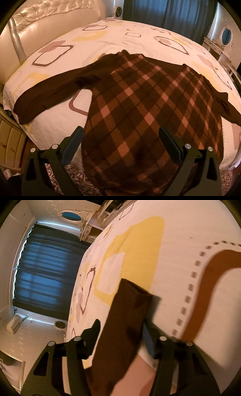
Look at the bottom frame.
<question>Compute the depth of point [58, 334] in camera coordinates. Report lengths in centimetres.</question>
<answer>The distance from the camera to point [58, 334] is 211.2 centimetres.</answer>
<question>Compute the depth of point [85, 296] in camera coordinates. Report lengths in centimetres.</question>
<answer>The distance from the camera to point [85, 296] is 36.5 centimetres.</answer>
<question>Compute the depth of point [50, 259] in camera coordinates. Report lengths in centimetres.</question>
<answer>The distance from the camera to point [50, 259] is 212.7 centimetres.</answer>
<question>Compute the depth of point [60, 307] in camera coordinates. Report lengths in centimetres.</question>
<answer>The distance from the camera to point [60, 307] is 262.2 centimetres.</answer>
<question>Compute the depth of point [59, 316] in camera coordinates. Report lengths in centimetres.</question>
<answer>The distance from the camera to point [59, 316] is 263.1 centimetres.</answer>
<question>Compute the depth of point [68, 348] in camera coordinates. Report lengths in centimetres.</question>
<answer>The distance from the camera to point [68, 348] is 5.9 centimetres.</answer>
